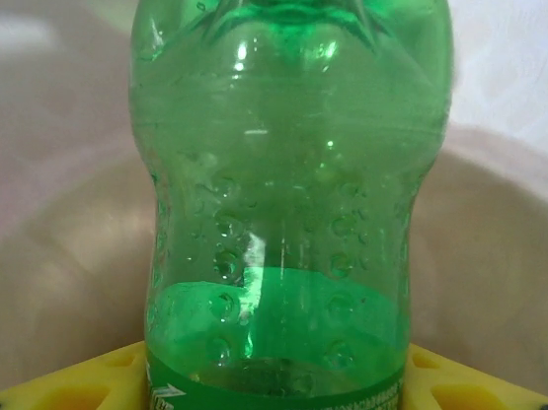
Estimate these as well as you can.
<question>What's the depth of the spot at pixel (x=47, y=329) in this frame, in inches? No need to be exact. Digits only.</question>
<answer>7</answer>
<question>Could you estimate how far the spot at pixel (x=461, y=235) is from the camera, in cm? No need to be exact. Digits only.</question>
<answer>17</answer>
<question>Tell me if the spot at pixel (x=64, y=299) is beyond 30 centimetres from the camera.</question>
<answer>No.</answer>
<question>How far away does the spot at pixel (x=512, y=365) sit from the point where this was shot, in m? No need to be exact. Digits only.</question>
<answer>0.17</answer>
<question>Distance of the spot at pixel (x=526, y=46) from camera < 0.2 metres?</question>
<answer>No.</answer>
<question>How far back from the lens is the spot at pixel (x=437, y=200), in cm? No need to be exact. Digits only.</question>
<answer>18</answer>
